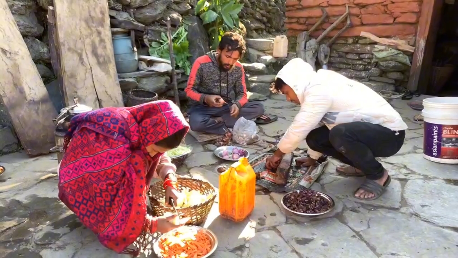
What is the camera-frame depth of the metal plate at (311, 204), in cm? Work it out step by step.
Edge pixels: (281, 201), (334, 205)
Real span across the line of sight ≈ 38.1 cm
Span in pixels = √((334 - 281)² + (205 - 201)²) = 53 px
Focal length ≈ 350 px
Distance = focal length · real span / span in pixels = 350 · 38.1 / 53 = 251.6 cm
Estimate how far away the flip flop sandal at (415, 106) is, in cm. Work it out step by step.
Edge pixels: (407, 105), (423, 106)
Real span across the line of sight ≈ 23.8 cm
Span in pixels = √((423 - 407)² + (106 - 105)²) = 16 px
Distance = focal length · real span / span in pixels = 350 · 23.8 / 16 = 520.6 cm
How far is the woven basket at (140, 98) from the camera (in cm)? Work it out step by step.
Edge pixels: (127, 101), (157, 94)
Real span across the line of sight ≈ 38.8 cm
Span in pixels = √((157 - 127)² + (101 - 94)²) = 31 px
Distance = focal length · real span / span in pixels = 350 · 38.8 / 31 = 438.1 cm
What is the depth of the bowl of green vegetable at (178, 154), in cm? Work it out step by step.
Edge pixels: (171, 160), (192, 148)
Real span across the line of sight ≈ 23.0 cm
Span in pixels = √((192 - 171)² + (160 - 148)²) = 24 px
Distance = focal length · real span / span in pixels = 350 · 23.0 / 24 = 335.4 cm
